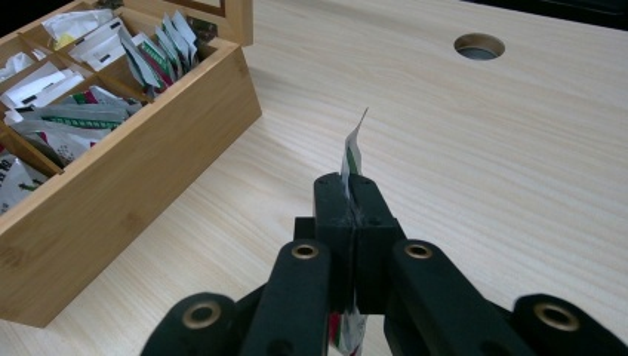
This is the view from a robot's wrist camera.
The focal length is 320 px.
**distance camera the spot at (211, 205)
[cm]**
It's roughly 25.4 cm from the lens.

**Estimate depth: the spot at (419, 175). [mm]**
Its depth is about 250 mm.

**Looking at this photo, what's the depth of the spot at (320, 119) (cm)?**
29.8 cm.

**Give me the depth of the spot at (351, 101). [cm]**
Estimated at 30.8 cm.

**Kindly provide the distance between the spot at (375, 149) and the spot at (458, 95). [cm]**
Close to 10.1 cm.

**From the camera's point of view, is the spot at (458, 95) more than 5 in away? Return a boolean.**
true

